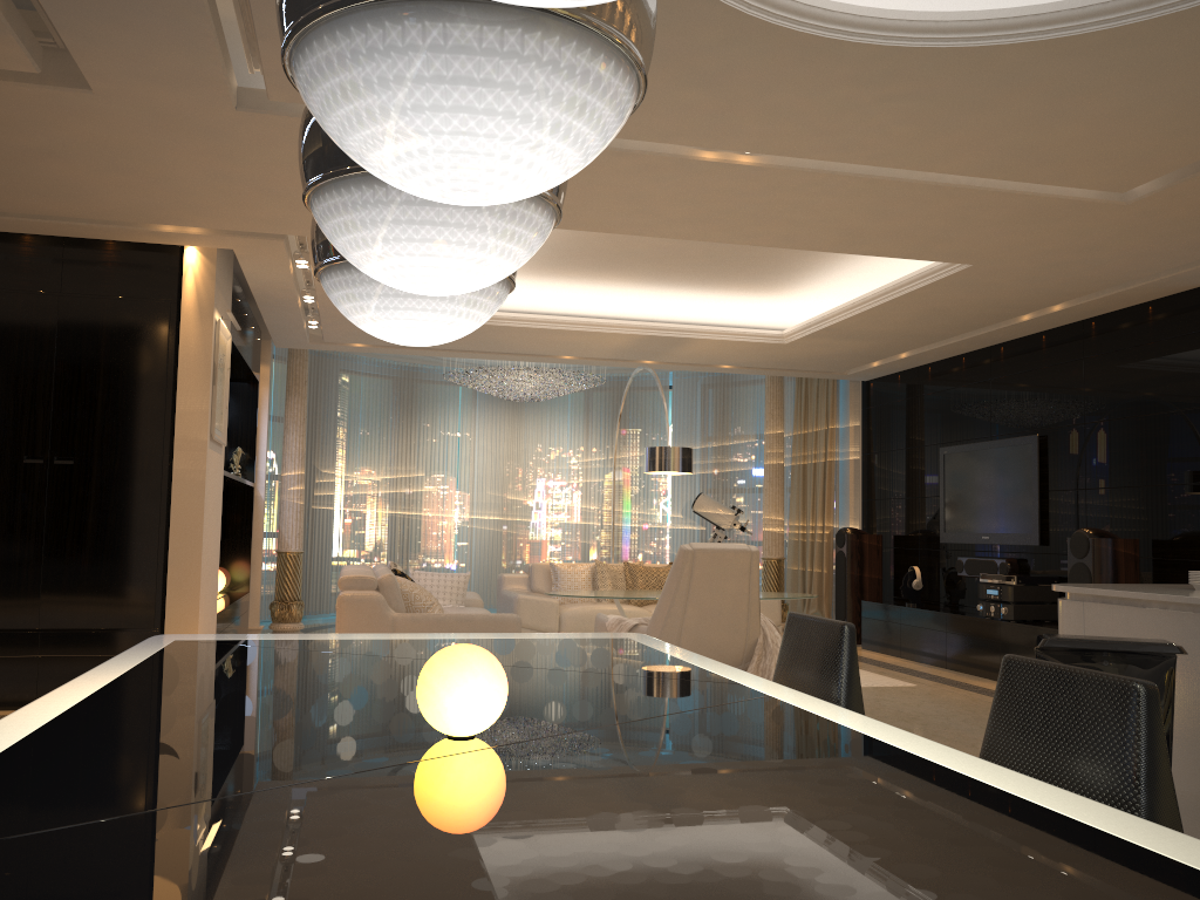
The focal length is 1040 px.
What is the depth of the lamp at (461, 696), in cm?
143.2
